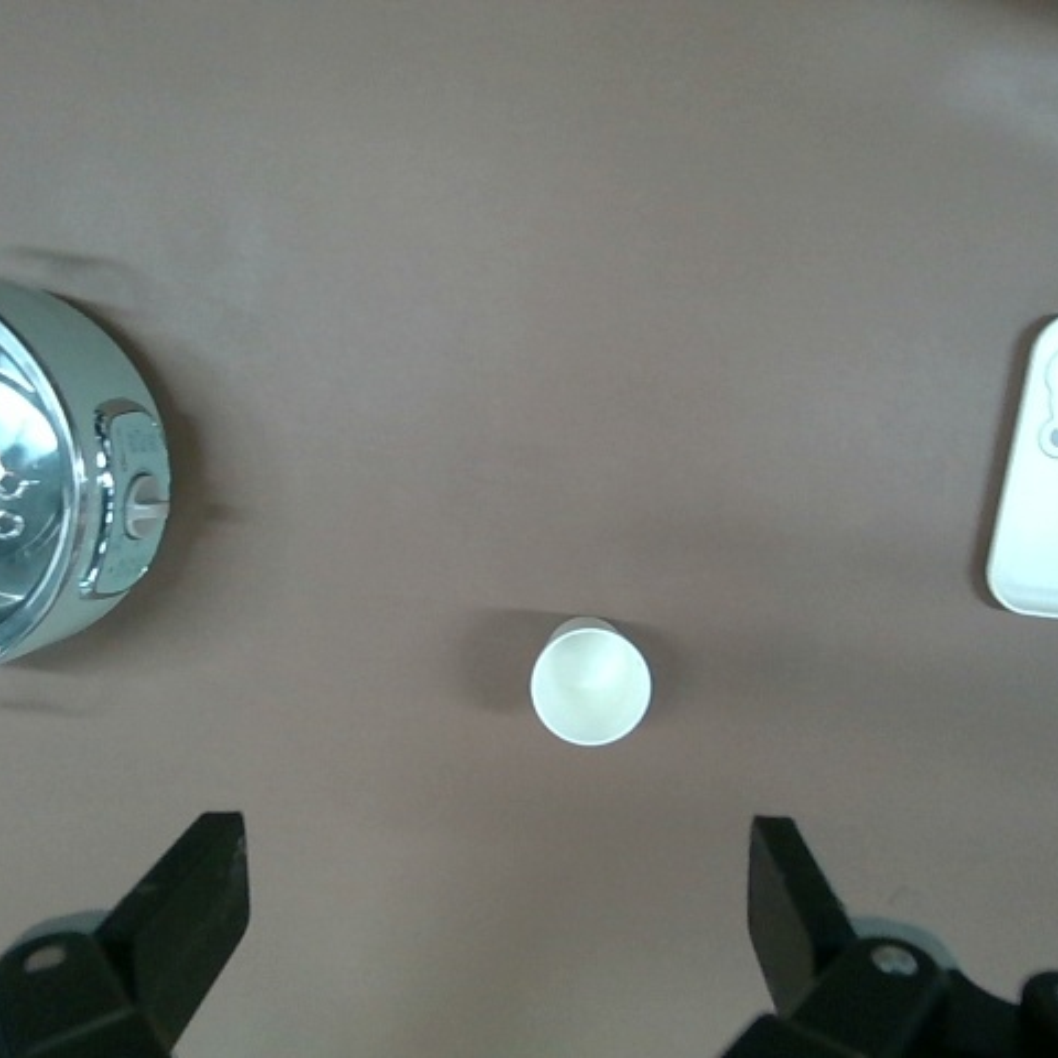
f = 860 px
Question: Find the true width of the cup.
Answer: Approx. 7.6 centimeters.

